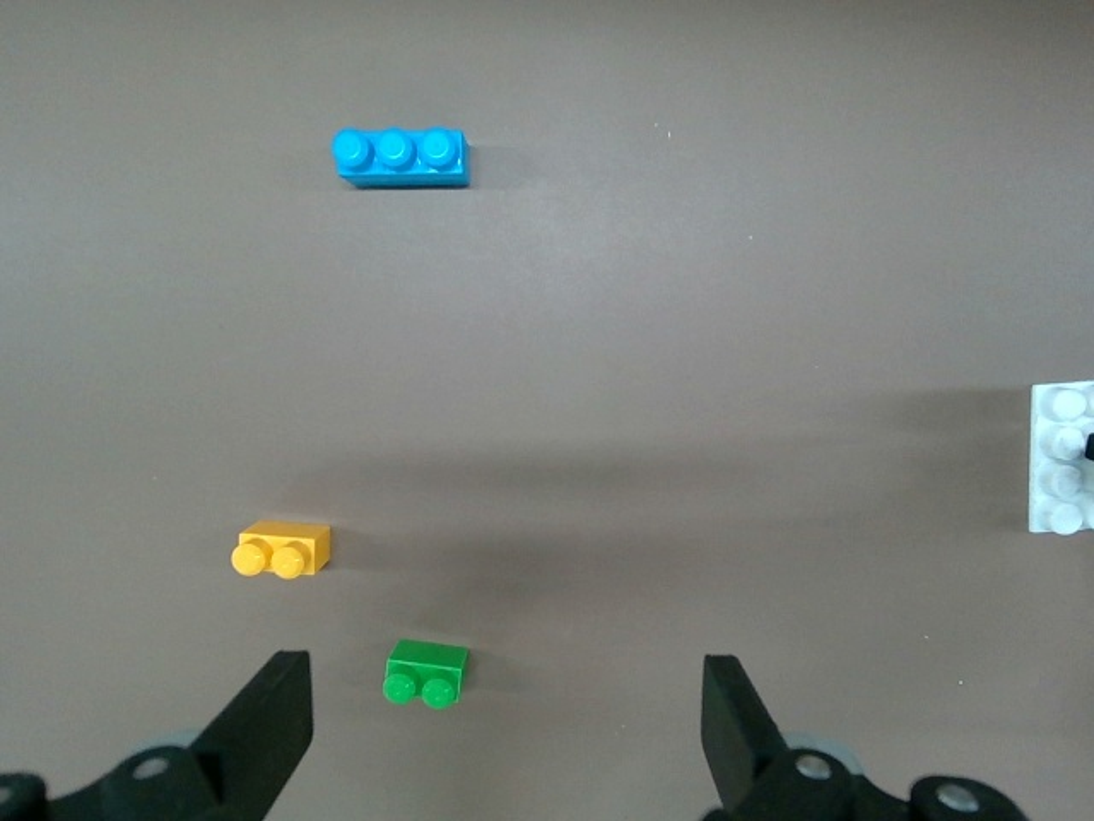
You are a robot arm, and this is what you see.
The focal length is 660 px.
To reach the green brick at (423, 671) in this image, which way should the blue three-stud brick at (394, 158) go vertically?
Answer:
Down
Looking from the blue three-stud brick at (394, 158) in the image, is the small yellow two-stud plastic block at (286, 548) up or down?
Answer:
Down
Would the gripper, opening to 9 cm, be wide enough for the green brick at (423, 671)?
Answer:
Yep
